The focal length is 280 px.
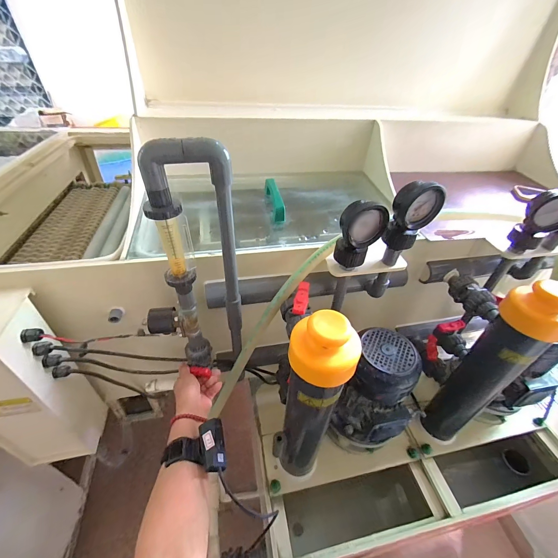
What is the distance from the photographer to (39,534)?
797 millimetres

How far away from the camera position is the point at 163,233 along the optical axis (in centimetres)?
40.1

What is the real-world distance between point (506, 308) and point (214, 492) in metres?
0.780

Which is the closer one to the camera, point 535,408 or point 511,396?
point 511,396

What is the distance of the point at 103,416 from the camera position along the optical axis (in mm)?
674

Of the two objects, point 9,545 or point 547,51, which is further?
point 547,51

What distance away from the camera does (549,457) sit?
76.6 centimetres

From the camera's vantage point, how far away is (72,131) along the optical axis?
3.923ft

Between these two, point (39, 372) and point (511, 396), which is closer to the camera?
point (39, 372)

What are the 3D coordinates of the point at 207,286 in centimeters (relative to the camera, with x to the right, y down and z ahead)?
(-14.6, 1.6, 56.6)

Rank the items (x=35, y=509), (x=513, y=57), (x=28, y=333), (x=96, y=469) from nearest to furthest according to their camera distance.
(x=28, y=333) → (x=35, y=509) → (x=513, y=57) → (x=96, y=469)

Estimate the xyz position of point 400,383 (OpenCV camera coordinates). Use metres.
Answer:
(0.239, 0.206, 0.547)

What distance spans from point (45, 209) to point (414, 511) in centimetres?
149.2

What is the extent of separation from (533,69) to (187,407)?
4.427 feet

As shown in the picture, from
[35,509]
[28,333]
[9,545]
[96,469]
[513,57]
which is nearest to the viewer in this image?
[28,333]

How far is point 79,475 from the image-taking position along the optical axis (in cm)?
105.8

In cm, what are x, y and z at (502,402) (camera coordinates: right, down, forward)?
(59.8, 33.1, 74.3)

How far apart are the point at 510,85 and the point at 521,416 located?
108.3cm

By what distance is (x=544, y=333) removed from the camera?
470mm

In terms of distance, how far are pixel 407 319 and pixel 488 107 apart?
3.012 feet

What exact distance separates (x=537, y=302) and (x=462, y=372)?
0.275 m

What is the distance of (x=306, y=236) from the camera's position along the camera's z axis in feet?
2.008

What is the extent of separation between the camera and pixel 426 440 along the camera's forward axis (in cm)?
74.1
